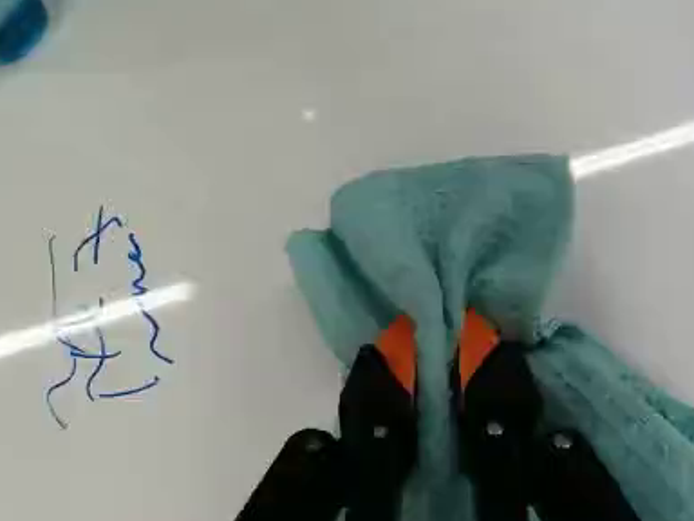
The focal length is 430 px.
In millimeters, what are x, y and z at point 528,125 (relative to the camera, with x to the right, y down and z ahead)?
(102, -77, 228)

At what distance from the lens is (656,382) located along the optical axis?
17.5cm

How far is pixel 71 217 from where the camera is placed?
28.2 cm

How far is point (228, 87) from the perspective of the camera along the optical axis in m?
0.285

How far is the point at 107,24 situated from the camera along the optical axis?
0.325m

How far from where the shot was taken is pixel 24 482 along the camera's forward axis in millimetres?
240

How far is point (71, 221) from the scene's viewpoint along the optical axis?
0.281 metres

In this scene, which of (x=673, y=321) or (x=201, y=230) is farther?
(x=201, y=230)

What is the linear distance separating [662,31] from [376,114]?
179 millimetres

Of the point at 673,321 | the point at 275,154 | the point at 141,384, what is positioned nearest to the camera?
the point at 673,321

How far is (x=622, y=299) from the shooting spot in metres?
0.189

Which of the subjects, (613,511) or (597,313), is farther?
(597,313)

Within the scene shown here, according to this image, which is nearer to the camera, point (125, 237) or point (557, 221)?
point (557, 221)

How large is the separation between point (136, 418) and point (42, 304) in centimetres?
8.8

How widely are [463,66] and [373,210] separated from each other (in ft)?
0.483

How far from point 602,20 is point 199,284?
280mm

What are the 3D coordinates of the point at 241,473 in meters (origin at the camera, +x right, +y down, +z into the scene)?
(-0.047, 0.099, 0.214)

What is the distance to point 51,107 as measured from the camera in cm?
31.2

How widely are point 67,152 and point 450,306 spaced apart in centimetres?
26.8

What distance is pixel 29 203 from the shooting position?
292 millimetres

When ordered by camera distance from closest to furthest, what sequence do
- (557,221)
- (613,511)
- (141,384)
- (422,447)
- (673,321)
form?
1. (613,511)
2. (422,447)
3. (557,221)
4. (673,321)
5. (141,384)

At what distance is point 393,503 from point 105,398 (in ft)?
0.614

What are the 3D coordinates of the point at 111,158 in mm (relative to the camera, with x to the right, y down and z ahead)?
(-137, -61, 289)
